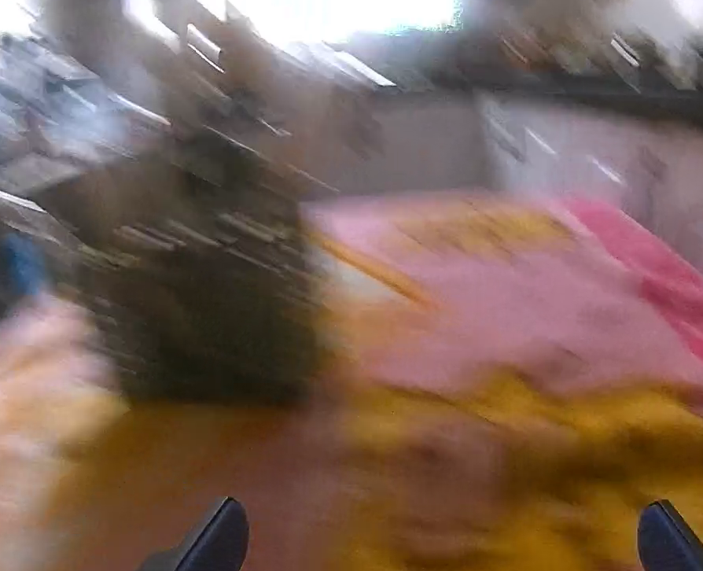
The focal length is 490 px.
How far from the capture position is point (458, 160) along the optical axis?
167.1cm

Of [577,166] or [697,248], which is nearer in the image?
[697,248]

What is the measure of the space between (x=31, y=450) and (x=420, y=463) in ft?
0.944

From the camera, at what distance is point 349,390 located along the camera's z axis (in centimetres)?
28.8

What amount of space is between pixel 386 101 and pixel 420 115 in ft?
0.419

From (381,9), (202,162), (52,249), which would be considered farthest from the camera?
(381,9)

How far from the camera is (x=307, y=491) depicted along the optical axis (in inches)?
8.51

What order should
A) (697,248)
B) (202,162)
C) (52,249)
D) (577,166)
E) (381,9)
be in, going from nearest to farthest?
(202,162) → (52,249) → (697,248) → (577,166) → (381,9)

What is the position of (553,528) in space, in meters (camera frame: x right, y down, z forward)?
(0.081, 0.099, 0.167)

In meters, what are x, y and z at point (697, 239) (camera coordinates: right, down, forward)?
(0.376, -0.068, 0.436)

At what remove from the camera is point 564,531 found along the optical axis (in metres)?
0.164

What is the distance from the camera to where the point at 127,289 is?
0.931 ft

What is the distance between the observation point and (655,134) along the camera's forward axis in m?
0.505

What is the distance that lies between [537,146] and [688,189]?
24.97 inches

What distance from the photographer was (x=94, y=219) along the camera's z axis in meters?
0.269

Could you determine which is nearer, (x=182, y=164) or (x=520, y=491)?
(x=520, y=491)

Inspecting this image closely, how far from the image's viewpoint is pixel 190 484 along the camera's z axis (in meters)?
0.234

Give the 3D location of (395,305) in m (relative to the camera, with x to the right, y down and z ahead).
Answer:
(0.036, 0.016, 0.389)

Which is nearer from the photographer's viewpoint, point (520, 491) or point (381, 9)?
point (520, 491)

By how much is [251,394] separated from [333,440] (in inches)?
2.73

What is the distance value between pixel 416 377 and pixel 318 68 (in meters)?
0.194

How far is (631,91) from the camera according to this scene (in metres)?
0.517

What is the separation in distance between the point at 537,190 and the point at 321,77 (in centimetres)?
96.0
